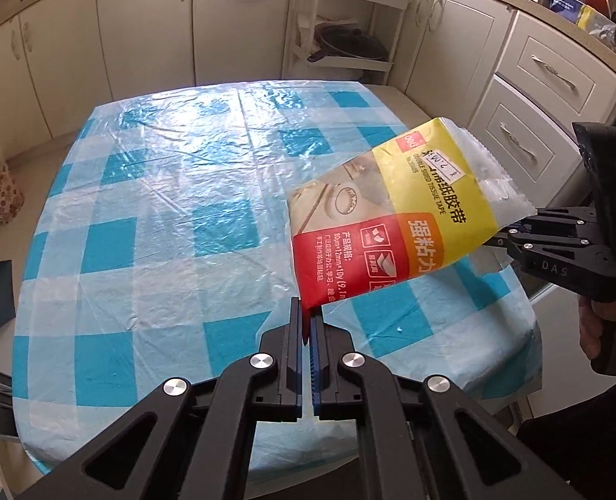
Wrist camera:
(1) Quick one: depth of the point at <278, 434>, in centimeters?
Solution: 14.6 centimeters
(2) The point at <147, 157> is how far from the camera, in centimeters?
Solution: 27.1 centimeters
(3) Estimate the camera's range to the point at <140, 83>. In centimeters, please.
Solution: 80.6 centimeters
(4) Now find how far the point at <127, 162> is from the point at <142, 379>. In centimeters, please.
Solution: 24.4 centimeters
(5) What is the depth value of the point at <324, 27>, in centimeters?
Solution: 80.5 centimeters
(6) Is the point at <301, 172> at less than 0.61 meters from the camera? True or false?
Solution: true
